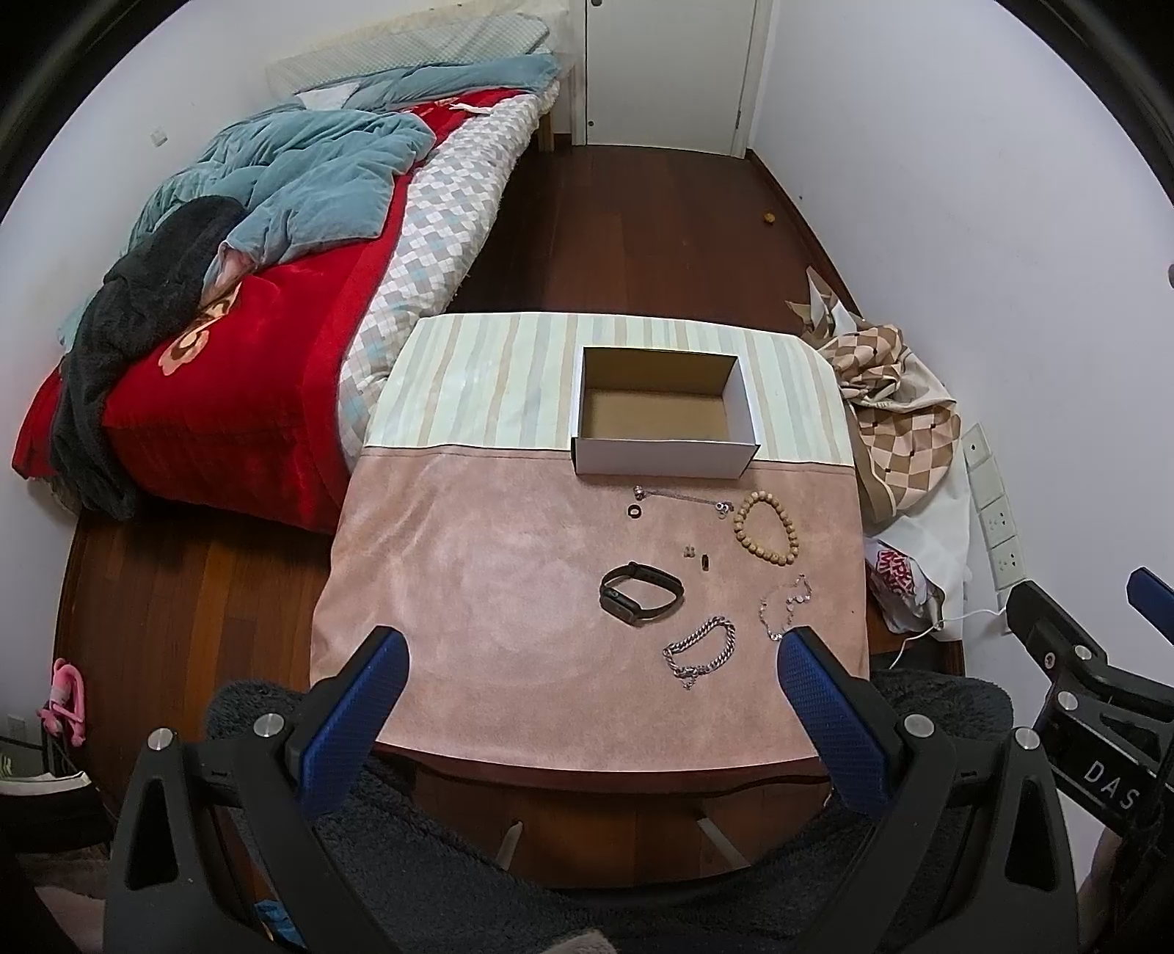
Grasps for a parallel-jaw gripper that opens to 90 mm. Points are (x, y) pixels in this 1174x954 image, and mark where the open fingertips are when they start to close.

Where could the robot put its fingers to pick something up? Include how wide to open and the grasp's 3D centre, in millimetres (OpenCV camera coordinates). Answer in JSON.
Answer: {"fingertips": [[652, 481], [654, 436]], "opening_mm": 52, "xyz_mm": [61, -39, 440]}

